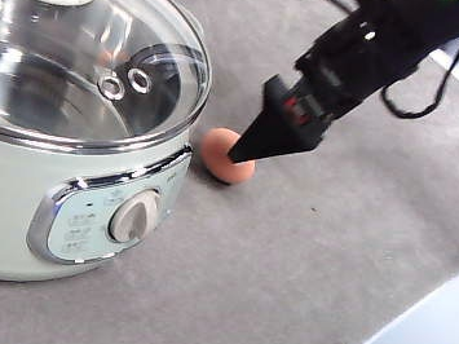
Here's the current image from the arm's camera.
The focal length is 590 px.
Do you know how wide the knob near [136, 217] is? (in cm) Roughly 3.8 cm.
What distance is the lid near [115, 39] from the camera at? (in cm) 39.3 cm.
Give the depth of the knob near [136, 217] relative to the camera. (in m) Roughly 0.355 m.
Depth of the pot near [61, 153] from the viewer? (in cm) The camera is 29.9 cm from the pot near [61, 153].
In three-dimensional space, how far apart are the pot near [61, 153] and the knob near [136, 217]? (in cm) Best guess: 7.4 cm.
